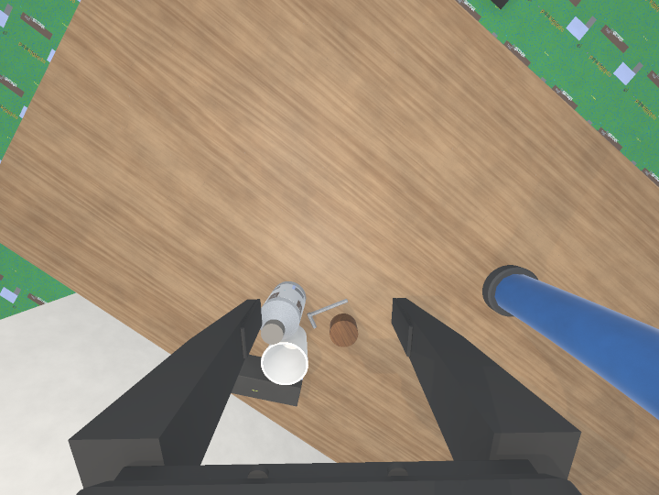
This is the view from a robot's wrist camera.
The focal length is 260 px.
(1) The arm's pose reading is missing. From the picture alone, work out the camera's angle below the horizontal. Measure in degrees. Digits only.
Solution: 80
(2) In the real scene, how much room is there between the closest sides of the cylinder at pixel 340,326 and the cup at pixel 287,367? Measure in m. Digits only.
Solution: 0.04
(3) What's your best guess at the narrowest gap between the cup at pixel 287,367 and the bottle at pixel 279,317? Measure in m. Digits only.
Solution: 0.01
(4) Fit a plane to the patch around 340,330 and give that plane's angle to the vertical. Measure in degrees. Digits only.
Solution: 90
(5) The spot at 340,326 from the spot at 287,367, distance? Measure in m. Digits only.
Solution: 0.11
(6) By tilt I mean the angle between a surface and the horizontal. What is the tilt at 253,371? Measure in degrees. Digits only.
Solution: 90
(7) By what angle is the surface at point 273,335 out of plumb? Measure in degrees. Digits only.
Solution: 90
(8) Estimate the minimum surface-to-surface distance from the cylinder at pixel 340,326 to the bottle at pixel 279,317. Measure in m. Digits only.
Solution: 0.06
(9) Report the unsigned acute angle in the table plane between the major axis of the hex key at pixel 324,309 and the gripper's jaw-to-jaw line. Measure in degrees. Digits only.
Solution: 23
